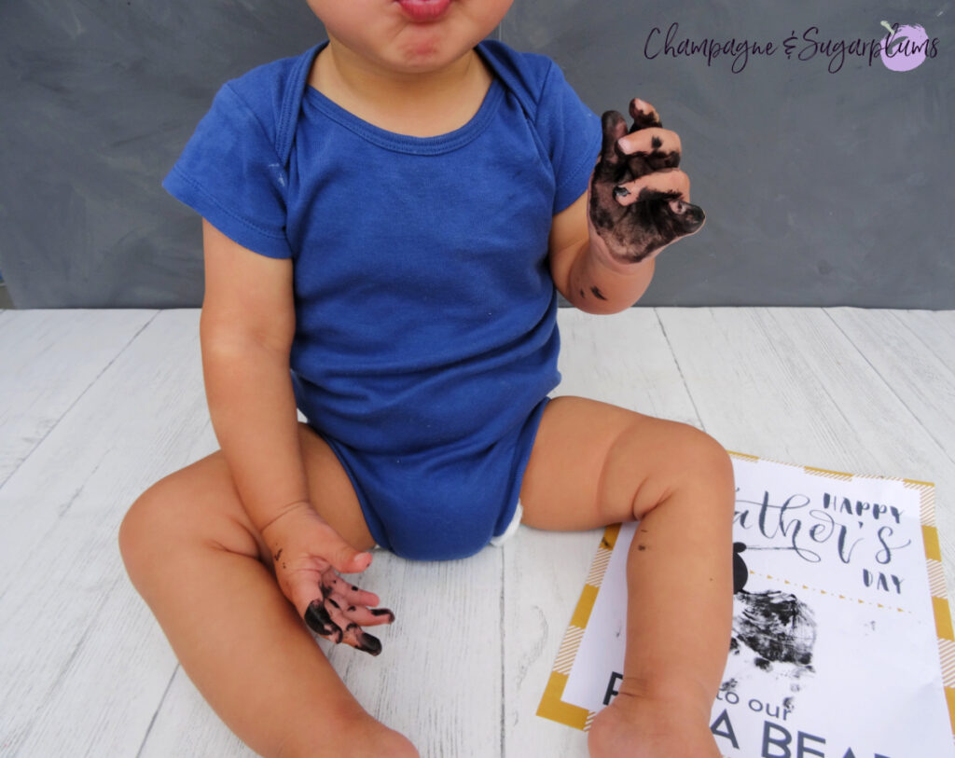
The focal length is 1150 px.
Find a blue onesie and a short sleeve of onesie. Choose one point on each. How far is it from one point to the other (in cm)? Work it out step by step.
Blue onesie: pixel (408, 278), depth ≈ 81.7 cm
Short sleeve of onesie: pixel (235, 176), depth ≈ 78.6 cm
Gap in the image plane ≈ 13.3 cm
Depth gap = 81.7 − 78.6 = 3.1 cm
Distance = √(gap in the image plane² + depth gap²) = √(13.3² + 3.1²) = 13.7 cm
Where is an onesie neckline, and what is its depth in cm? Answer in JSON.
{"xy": [406, 140], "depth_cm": 79.1}
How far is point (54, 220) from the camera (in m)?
1.198
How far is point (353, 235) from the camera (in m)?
0.802
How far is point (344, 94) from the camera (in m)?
0.796
